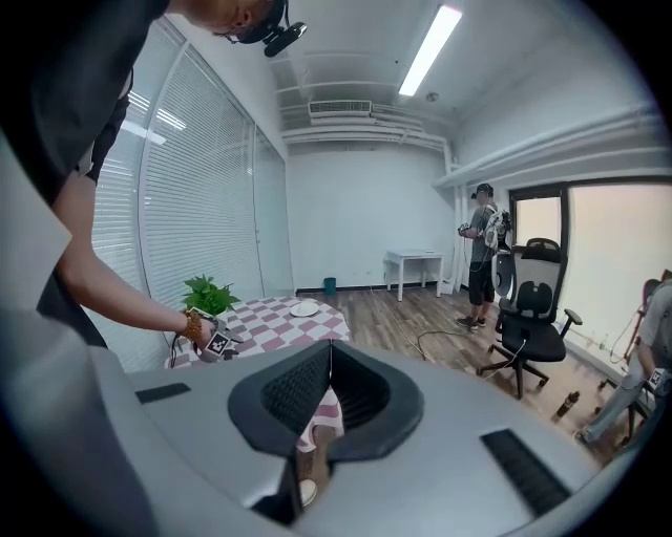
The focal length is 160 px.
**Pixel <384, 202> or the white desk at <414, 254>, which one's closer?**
the white desk at <414, 254>

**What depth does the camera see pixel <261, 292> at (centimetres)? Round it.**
about 160cm

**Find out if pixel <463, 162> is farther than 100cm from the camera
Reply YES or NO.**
YES

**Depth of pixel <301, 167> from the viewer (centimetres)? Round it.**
about 264cm

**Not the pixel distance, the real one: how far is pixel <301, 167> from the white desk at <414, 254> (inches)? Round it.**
about 99in

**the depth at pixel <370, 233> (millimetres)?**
about 2862mm

